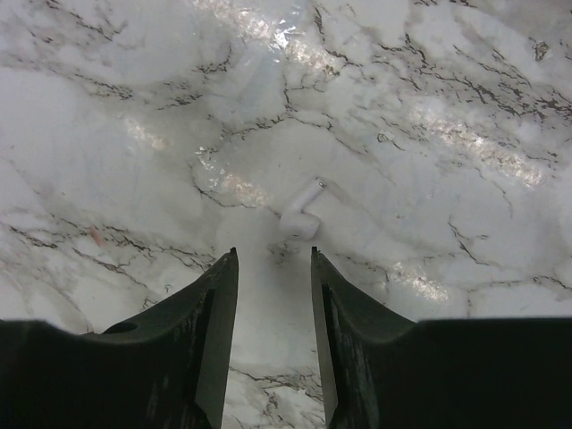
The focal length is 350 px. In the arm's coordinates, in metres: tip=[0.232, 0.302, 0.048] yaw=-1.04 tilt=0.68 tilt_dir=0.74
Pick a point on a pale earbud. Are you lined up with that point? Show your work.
Pale earbud: pixel (298, 225)
Going straight down, the gripper lands at: (286, 242)
Error right in the picture ≈ 0.006 m
Error up in the picture ≈ 0.009 m
Picture right, in the arm's axes = (cos(yaw), sin(yaw)) = (cos(-1.04), sin(-1.04)) = (0.506, -0.862)
Picture up, in the arm's axes = (-sin(yaw), cos(yaw)) = (0.862, 0.506)
Move = error right × picture right + error up × picture up = 0.006 × (0.506, -0.862) + 0.009 × (0.862, 0.506) = (0.011, -0.001) m
Target = tip + move = (0.232, 0.302) + (0.011, -0.001) = (0.243, 0.301) m
Distance to move = √(0.011² + (-0.001)²) = 0.011 m
Lined up (within 0.02 m)? 0.011 < 0.02, so yes
